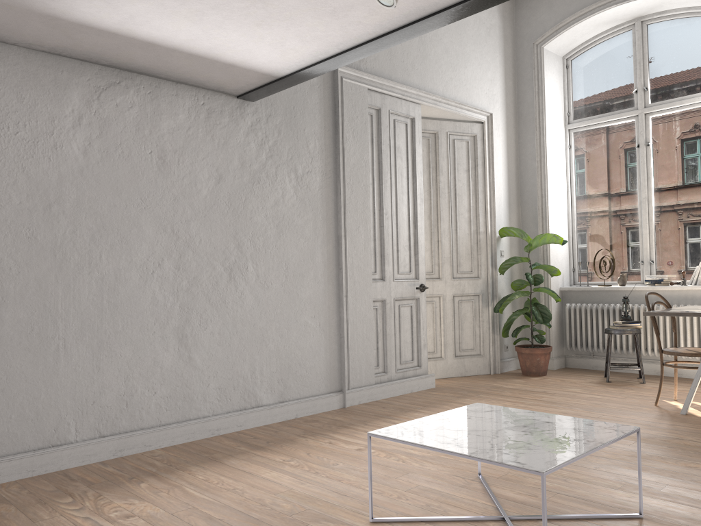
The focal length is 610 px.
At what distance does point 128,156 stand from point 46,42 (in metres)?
0.79

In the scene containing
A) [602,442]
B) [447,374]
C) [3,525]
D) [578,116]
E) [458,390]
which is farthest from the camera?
[578,116]

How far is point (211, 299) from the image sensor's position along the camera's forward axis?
432 centimetres

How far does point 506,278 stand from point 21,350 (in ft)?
16.9

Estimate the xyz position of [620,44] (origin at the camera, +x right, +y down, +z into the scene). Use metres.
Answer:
(3.08, -2.55, 6.93)

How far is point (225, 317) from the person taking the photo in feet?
14.4

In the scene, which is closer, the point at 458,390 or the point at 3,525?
the point at 3,525

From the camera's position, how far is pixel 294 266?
485 cm

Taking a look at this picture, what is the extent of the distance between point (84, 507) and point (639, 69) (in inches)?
267

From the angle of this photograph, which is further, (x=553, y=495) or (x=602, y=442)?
(x=553, y=495)

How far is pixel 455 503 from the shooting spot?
2875 millimetres

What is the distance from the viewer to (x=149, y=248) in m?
4.01

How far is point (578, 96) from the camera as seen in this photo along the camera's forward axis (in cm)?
728

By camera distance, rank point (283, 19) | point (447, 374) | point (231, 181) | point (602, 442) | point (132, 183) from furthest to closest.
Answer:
1. point (447, 374)
2. point (231, 181)
3. point (132, 183)
4. point (283, 19)
5. point (602, 442)

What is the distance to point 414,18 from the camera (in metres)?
3.24

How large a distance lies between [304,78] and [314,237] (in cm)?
137

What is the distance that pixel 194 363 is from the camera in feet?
13.8

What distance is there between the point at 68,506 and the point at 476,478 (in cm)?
206

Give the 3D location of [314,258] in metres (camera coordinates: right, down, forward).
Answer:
(-0.30, -0.08, 5.00)

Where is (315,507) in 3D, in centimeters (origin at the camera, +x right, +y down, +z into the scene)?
(-17, 113, 286)

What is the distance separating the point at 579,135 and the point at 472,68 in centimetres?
164

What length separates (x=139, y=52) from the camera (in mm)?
3624
